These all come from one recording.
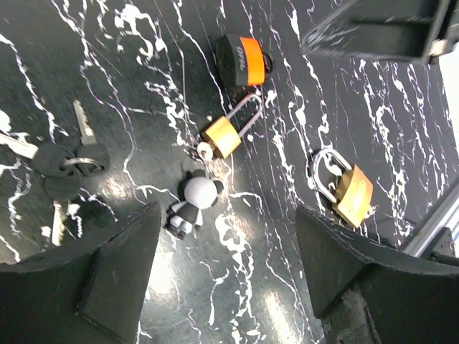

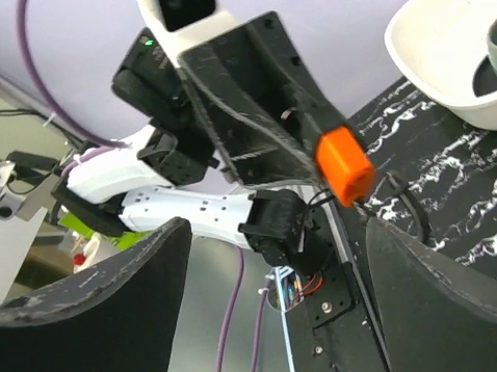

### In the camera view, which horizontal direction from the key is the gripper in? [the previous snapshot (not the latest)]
right

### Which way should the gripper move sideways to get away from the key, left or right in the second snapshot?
left

